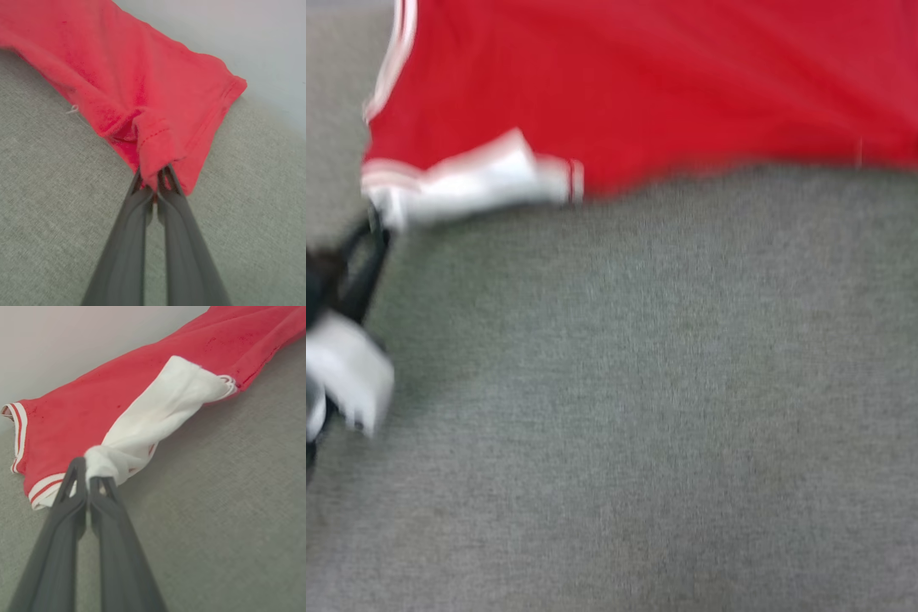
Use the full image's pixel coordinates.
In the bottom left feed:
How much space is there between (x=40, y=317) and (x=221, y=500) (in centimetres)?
37.1

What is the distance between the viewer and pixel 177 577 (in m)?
0.152

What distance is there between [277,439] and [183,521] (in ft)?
0.320

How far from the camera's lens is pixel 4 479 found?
0.222m

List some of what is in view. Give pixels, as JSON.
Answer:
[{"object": "bunched white sleeve", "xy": [160, 408]}]

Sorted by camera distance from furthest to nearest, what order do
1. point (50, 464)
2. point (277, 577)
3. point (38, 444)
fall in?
point (38, 444) → point (50, 464) → point (277, 577)

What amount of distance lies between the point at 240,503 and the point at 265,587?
50mm

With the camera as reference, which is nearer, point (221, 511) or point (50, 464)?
point (221, 511)

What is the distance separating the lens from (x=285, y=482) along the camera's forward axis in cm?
18.3

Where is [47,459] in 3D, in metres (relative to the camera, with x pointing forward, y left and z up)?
(0.212, 0.095, -0.001)

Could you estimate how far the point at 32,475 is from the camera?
20.3 cm

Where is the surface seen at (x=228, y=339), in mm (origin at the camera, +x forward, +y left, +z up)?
(283, -82, 132)

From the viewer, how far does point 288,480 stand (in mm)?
183

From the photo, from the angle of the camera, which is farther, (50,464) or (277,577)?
(50,464)

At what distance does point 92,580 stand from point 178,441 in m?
0.127

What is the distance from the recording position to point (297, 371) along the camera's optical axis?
256 millimetres

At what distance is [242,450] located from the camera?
0.204 meters

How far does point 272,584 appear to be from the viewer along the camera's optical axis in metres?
0.147
